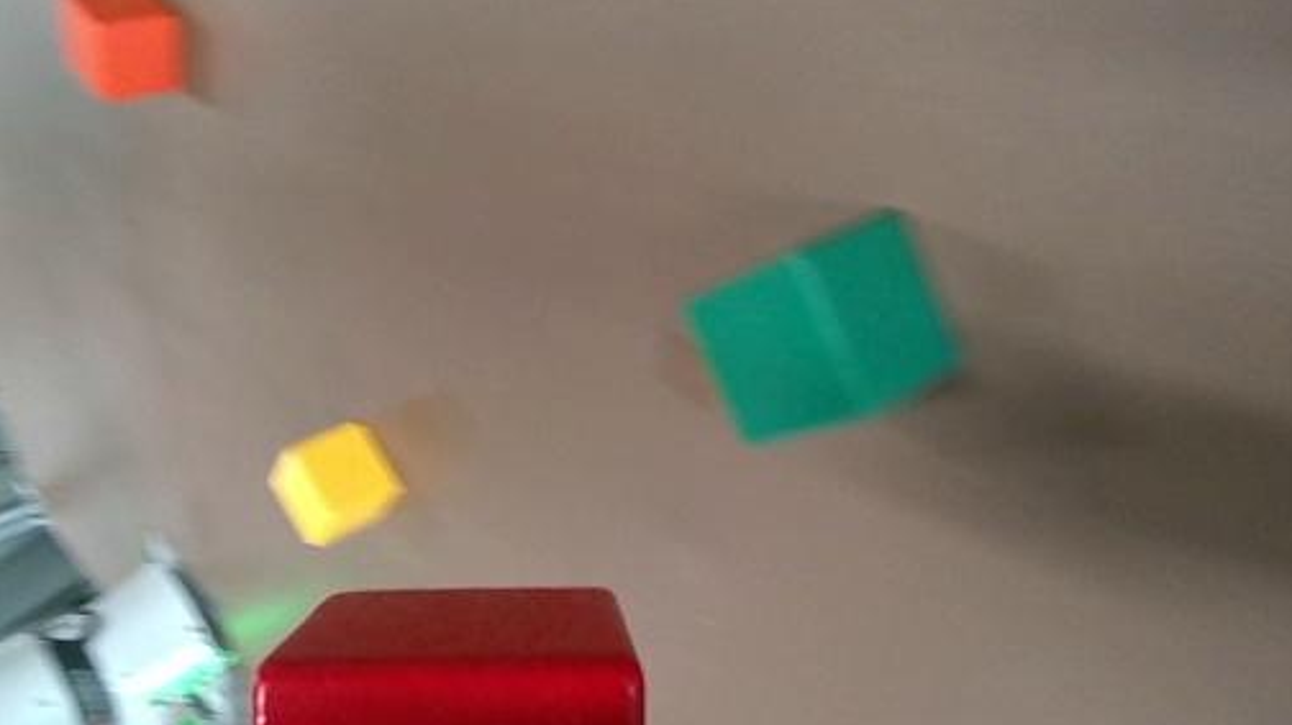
The spot occupied by the yellow cube @ column 334, row 480 is where the orange cube @ column 124, row 32 needs to end up; what move in the camera's left/right, up/down and forward/back directions gets it there?
a) 4.8 in to the right, 10.3 in up, 0.5 in forward
b) 4.8 in to the right, 10.3 in down, 0.5 in forward
c) 4.8 in to the left, 10.3 in up, 0.5 in forward
d) 4.8 in to the left, 10.3 in down, 0.5 in forward
Answer:
b) 4.8 in to the right, 10.3 in down, 0.5 in forward
Down or up in the picture: which way must the green cube @ column 824, row 336 go to end up at the yellow cube @ column 334, row 480?
a) down
b) up
Answer:
a) down
The orange cube @ column 124, row 32 is fixed in place; which horizontal direction should the green cube @ column 824, row 336 be shifted to reach it?
a) left
b) right
Answer:
a) left
